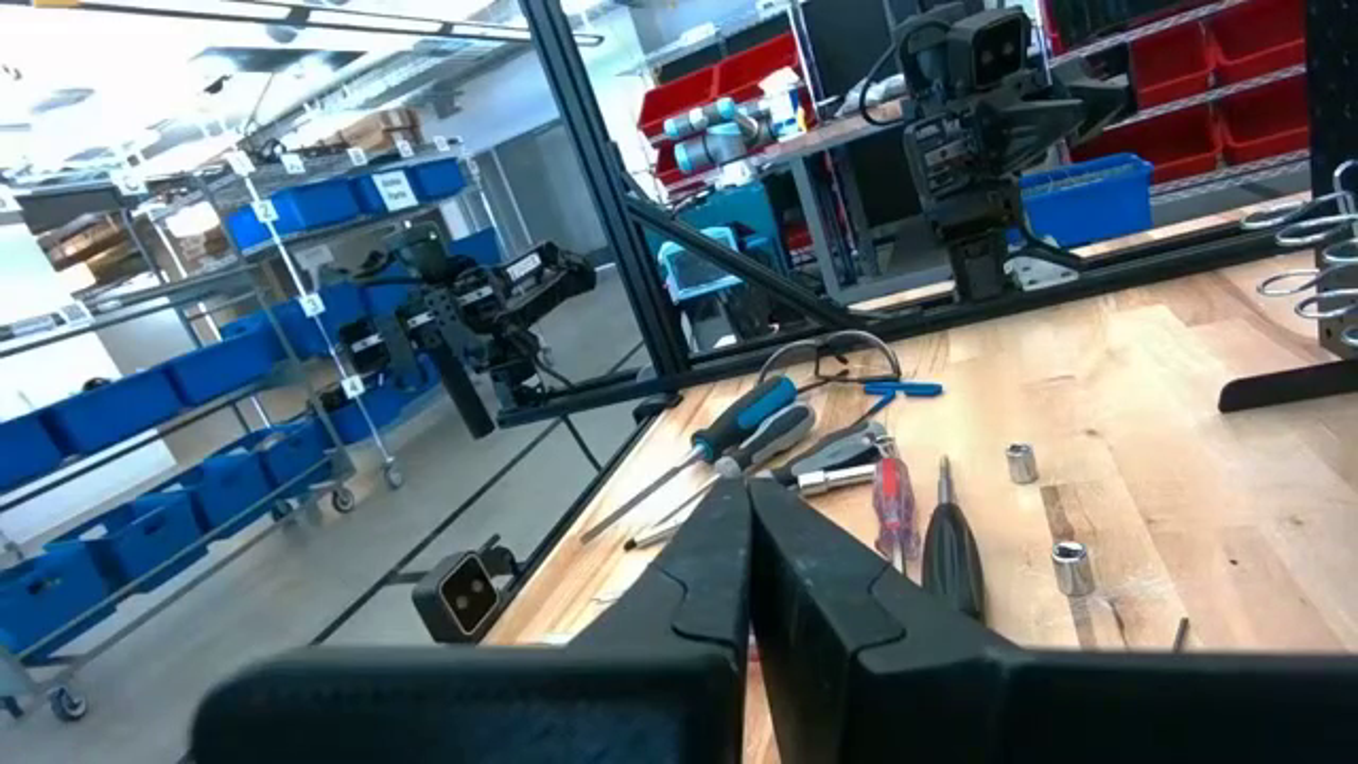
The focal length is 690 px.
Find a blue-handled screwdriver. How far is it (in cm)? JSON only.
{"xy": [771, 395], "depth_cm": 63.6}
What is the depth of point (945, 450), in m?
0.488
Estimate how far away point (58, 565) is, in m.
2.839
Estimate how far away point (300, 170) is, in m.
3.727
